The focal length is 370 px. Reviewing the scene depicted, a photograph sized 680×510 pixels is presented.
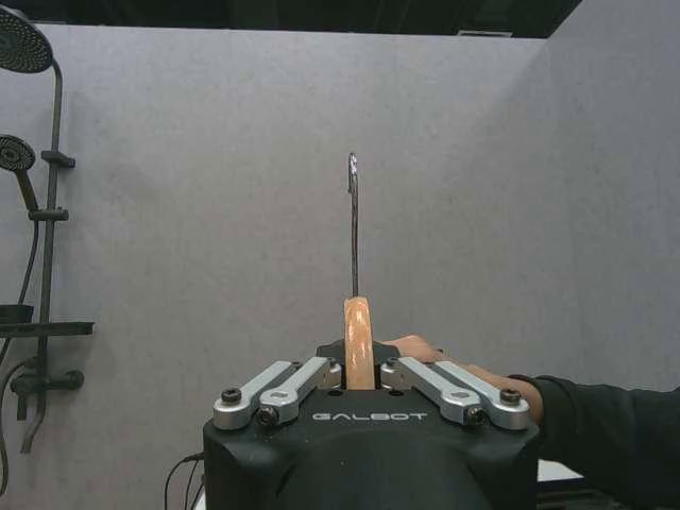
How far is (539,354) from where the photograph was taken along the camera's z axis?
1.20 meters

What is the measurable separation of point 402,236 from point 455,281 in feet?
0.75

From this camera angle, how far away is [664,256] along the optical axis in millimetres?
966

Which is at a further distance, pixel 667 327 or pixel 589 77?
pixel 589 77

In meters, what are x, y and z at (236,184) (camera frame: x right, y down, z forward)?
(-0.330, -0.227, 1.189)

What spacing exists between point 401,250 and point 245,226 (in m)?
0.51

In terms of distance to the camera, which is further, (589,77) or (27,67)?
(589,77)

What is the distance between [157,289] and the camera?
1.12 meters

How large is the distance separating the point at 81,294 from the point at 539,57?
1.81m

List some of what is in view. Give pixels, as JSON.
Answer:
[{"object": "light wooden hanger", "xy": [360, 338]}, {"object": "metal hook", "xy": [353, 213]}]

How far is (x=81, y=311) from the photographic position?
1085mm

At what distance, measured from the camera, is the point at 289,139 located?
1230 millimetres

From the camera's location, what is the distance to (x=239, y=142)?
3.977 ft

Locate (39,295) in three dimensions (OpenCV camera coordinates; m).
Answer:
(-0.895, 0.126, 1.080)

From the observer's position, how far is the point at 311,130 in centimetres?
124.4

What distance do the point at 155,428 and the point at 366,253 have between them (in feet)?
2.68

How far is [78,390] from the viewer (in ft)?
3.44

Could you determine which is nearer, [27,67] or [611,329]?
[27,67]
